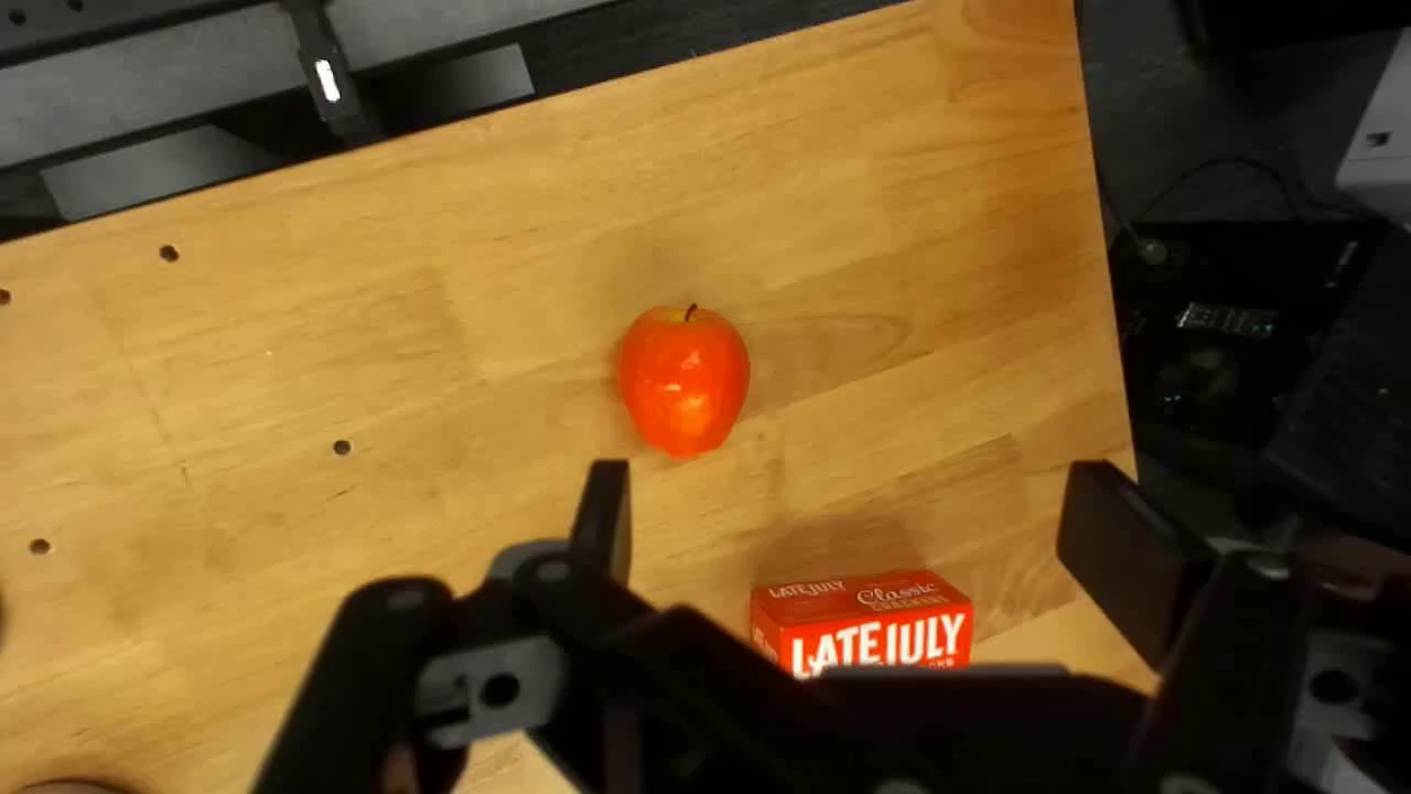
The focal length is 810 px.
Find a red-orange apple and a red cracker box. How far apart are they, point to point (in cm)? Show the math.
Red-orange apple: at (685, 382), depth ≈ 43.4 cm
Red cracker box: at (871, 624), depth ≈ 50.8 cm
Difference across the image ≈ 18.9 cm
Depth difference = 50.8 − 43.4 = 7.4 cm
Straight-line distance = √(difference across the image² + depth difference²) = √(18.9² + 7.4²) = 20.3 cm
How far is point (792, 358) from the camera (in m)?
0.523
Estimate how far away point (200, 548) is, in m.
0.453
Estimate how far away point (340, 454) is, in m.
0.463
